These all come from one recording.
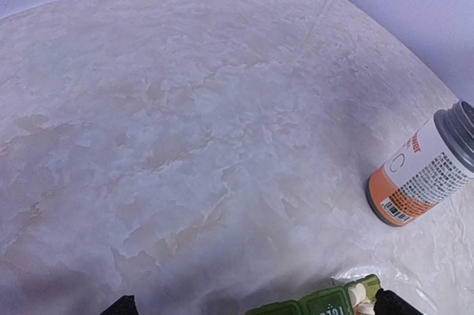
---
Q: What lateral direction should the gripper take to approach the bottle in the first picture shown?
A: right
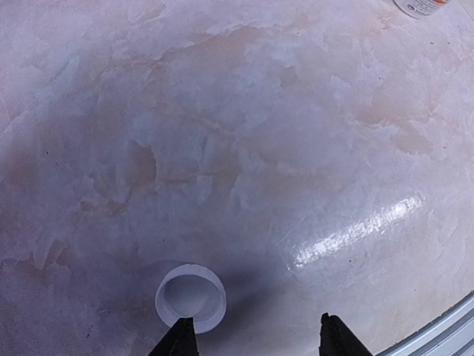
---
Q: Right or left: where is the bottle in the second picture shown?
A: right
